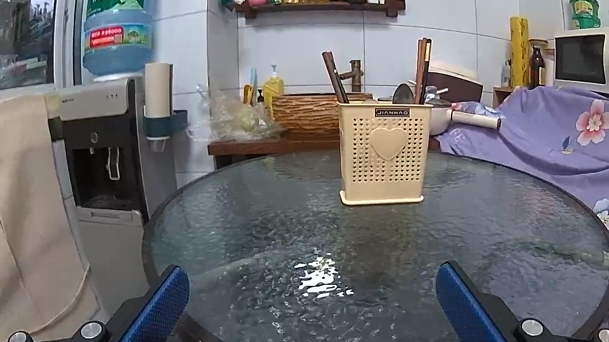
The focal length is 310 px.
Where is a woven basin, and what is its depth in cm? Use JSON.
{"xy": [309, 112], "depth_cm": 102.2}
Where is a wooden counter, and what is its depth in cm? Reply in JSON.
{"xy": [264, 146], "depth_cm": 102.1}
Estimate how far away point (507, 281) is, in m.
0.26
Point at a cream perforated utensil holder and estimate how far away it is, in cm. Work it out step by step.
Position in the image: (384, 153)
Opposite edges: (385, 103), (385, 203)
Size in the image = 203 - 103 = 100 px
Physical size ≈ 15.6 cm
Distance = focal length × physical size / size in the image = 310 × 15.6 / 100 = 48.4 cm
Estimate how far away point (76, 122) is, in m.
0.77
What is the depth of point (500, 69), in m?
1.34
